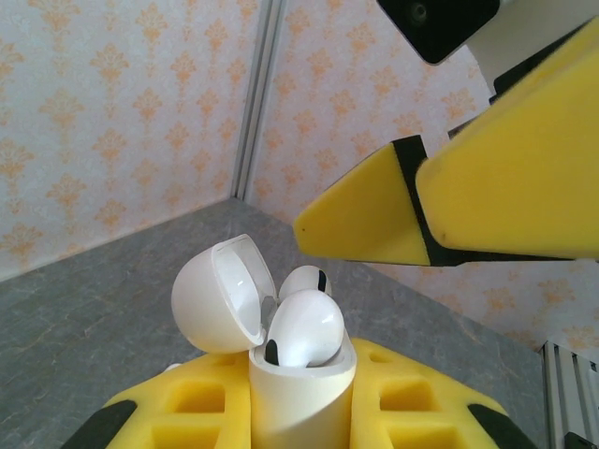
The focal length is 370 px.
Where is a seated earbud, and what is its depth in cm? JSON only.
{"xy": [306, 331], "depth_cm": 6.9}
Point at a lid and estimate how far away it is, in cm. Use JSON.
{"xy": [221, 287], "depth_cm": 6.6}
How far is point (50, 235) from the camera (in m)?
0.563
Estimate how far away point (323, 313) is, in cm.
7.2
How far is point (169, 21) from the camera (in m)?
0.583
